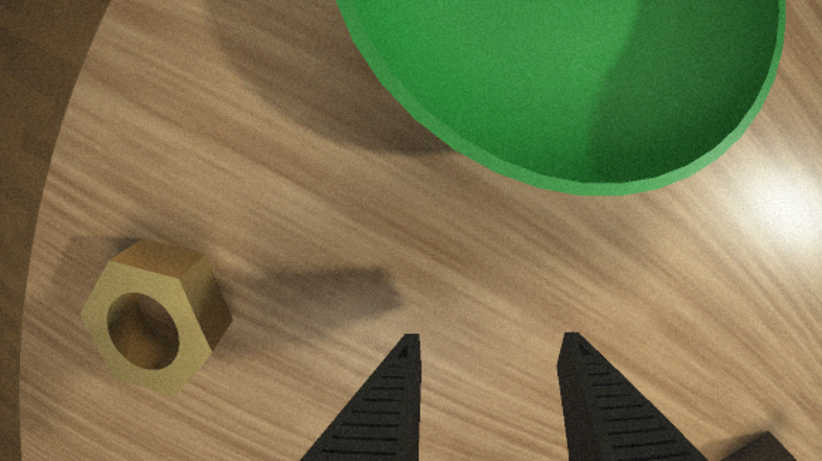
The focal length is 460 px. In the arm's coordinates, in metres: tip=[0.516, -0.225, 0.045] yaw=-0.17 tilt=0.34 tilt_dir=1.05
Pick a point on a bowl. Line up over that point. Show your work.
Bowl: pixel (572, 57)
Spot straight below the gripper: (471, 301)
Error right in the picture ≈ 0.026 m
Error up in the picture ≈ 0.071 m
Picture right, in the arm's axes = (cos(yaw), sin(yaw)) = (cos(-0.17), sin(-0.17)) = (0.986, -0.169)
Picture up, in the arm's axes = (-sin(yaw), cos(yaw)) = (0.169, 0.986)
Move = error right × picture right + error up × picture up = 0.026 × (0.986, -0.169) + 0.071 × (0.169, 0.986) = (0.038, 0.066) m
Goal = tip + move = (0.516, -0.225) + (0.038, 0.066) = (0.554, -0.159) m
Distance to move = √(0.038² + 0.066²) = 0.076 m
Lined up before moving (within 0.02 m)? 0.076 ≥ 0.02, so no
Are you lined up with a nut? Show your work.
Nut: pixel (135, 334)
Spot straight below the gripper: (471, 301)
Error right in the picture ≈ -0.105 m
Error up in the picture ≈ -0.001 m
Picture right, in the arm's axes = (cos(yaw), sin(yaw)) = (cos(-0.17), sin(-0.17)) = (0.986, -0.169)
Picture up, in the arm's axes = (-sin(yaw), cos(yaw)) = (0.169, 0.986)
Move = error right × picture right + error up × picture up = -0.105 × (0.986, -0.169) + (-0.001) × (0.169, 0.986) = (-0.104, 0.017) m
Goal = tip + move = (0.516, -0.225) + (-0.104, 0.017) = (0.412, -0.208) m
Distance to move = √((-0.104)² + 0.017²) = 0.105 m
Lined up (within 0.02 m)? 0.105 ≥ 0.02, so no
